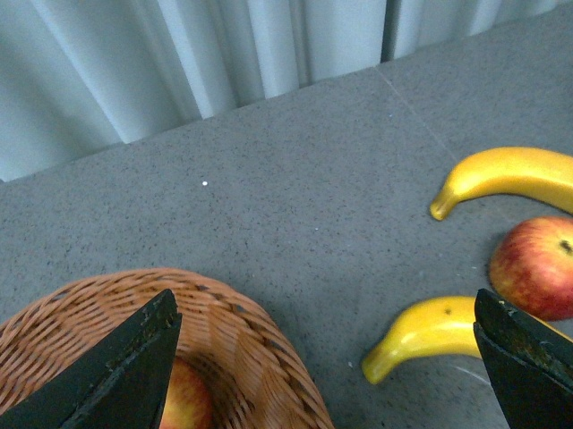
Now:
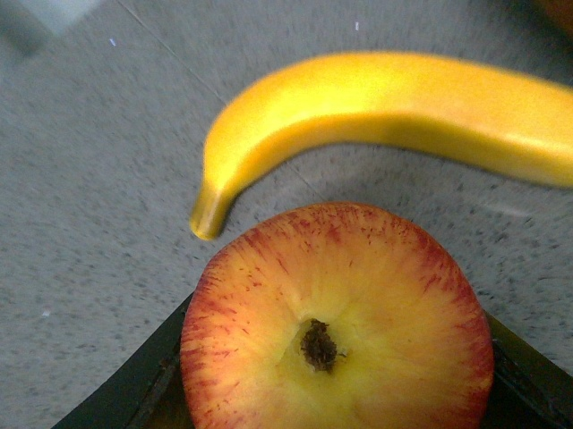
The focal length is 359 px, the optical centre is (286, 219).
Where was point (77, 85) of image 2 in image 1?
[347, 110]
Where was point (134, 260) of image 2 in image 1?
[383, 216]
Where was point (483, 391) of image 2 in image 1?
on the gripper
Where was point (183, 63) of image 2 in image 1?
[422, 122]
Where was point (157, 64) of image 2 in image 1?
[404, 117]
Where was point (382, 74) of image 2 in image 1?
[572, 167]
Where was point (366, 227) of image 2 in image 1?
moved
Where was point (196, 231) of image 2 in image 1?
[435, 212]
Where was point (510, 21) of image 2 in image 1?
out of view
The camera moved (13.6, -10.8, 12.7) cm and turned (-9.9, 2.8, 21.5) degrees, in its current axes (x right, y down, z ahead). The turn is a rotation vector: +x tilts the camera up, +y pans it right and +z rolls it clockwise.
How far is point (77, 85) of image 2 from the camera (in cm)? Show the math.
In image 1: (347, 110)
Lens distortion: small
Corrected for the turn = (347, 110) rotated by (9.9, -2.8, -21.5) degrees = (274, 27)
Parallax in x = 274 - 77 = 197 px
Pixels from centre = 274 - 286 = -12 px
Depth = (focal length * move right - pixels from centre * move ahead) / parallax = (359 * 13.6 - (-12) * 12.7) / 197 = (4882.4 - (-152.4)) / 197 = 5034.8 / 197 = 25.6 cm
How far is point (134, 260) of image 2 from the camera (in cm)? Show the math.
In image 1: (383, 216)
Lens distortion: small
Corrected for the turn = (383, 216) rotated by (9.9, -2.8, -21.5) degrees = (347, 122)
Parallax in x = 347 - 134 = 213 px
Pixels from centre = 347 - 286 = 61 px
Depth = (focal length * move right - pixels from centre * move ahead) / parallax = (359 * 13.6 - 61 * 12.7) / 213 = (4882.4 - 774.7) / 213 = 4107.7 / 213 = 19.3 cm
